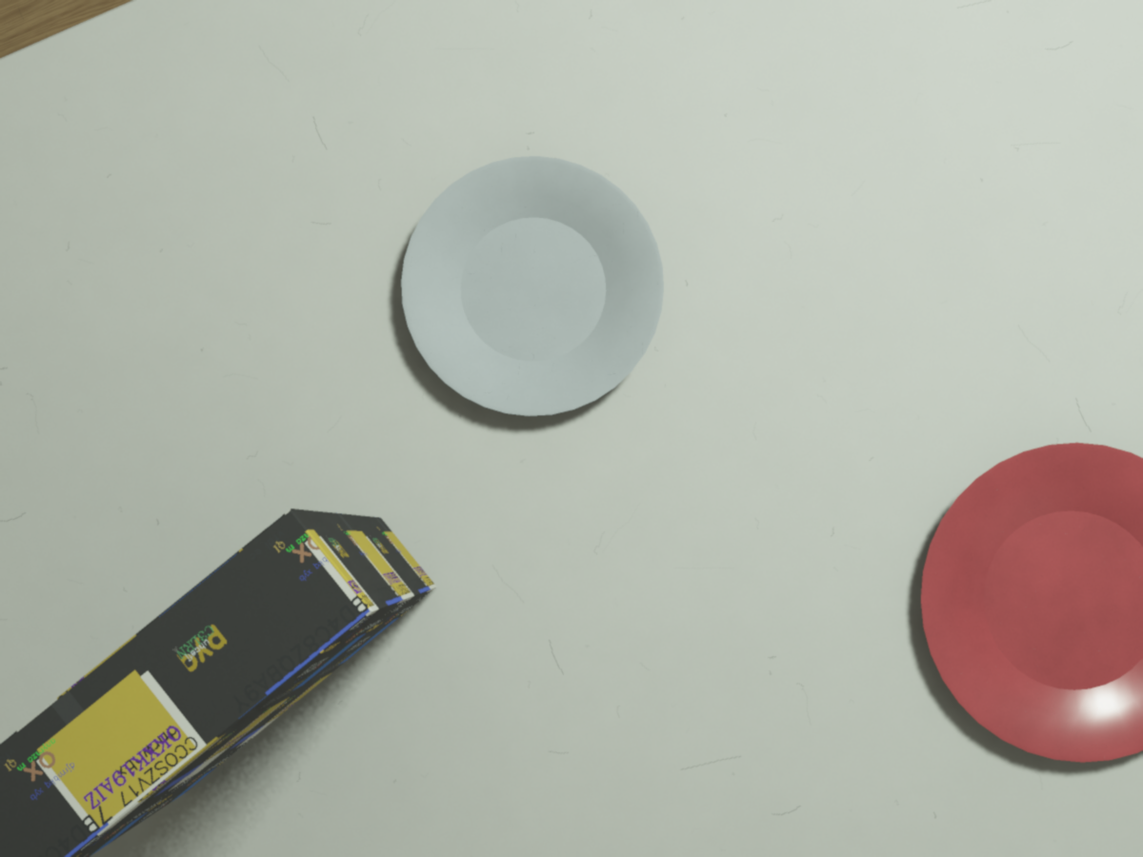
Compute the depth of pixel [1018, 718] in camera coordinates. Reply in plain English. The distance from the camera to pixel [1018, 718] is 86.9 cm.
What is the depth value of the plate @ [532, 286]? Reply in plain English. The distance between the lens and the plate @ [532, 286] is 89.8 cm.
what is distance between pixel [1075, 648] and the plate @ [532, 286]
Reply in plain English. Pixel [1075, 648] and the plate @ [532, 286] are 40.2 cm apart.
How much farther than the box @ [202, 680] is pixel [562, 339] from the camera? Reply in plain English. In this image, pixel [562, 339] is behind the box @ [202, 680] by roughly 30.0 cm.
Is pixel [739, 328] less than 60 cm away from where the picture was taken? Reply YES or NO. NO
Range to pixel [1087, 471]? Reply in plain English. The z-distance from the camera to pixel [1087, 471] is 88.1 cm.
